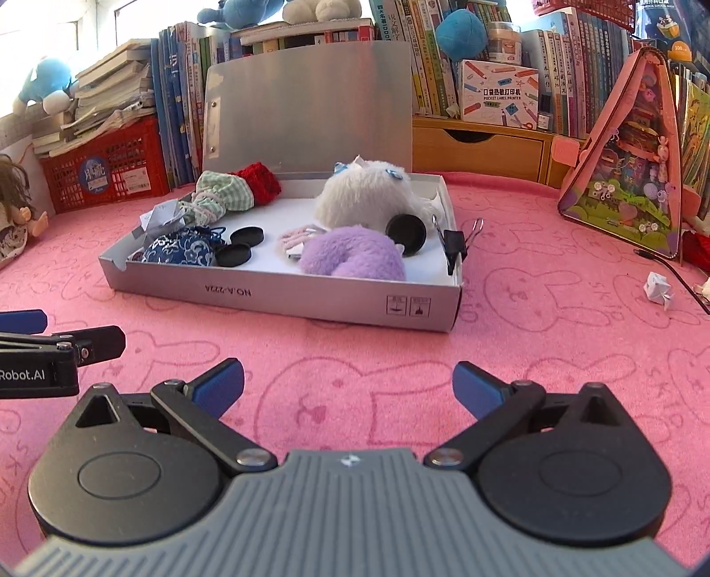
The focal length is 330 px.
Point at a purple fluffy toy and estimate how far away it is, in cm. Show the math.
Pixel: (351, 251)
Opposite edges: (303, 248), (401, 255)
Span in the image = √((401 - 303)² + (255 - 248)²) = 98 px
Actual span ≈ 7.0 cm
Depth = focal length · actual span / span in the image = 330 · 7.0 / 98 = 23.6 cm
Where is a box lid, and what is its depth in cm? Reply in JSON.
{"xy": [306, 109], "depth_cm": 41.4}
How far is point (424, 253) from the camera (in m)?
0.273
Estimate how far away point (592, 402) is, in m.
0.070
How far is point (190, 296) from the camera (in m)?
0.226
